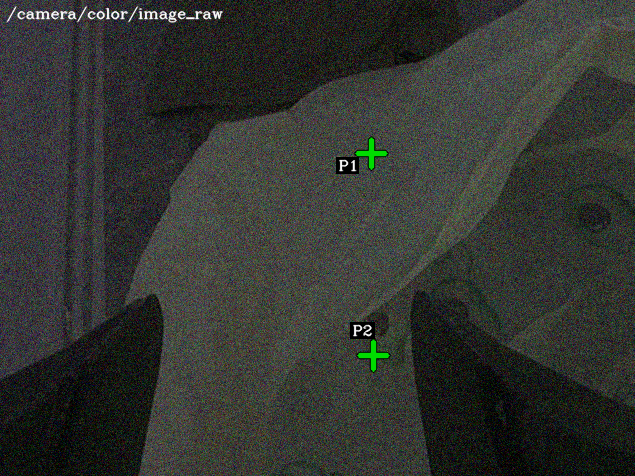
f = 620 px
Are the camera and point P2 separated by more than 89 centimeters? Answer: No
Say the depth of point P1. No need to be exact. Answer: 27 centimeters
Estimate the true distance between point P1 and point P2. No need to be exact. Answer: 19 centimeters
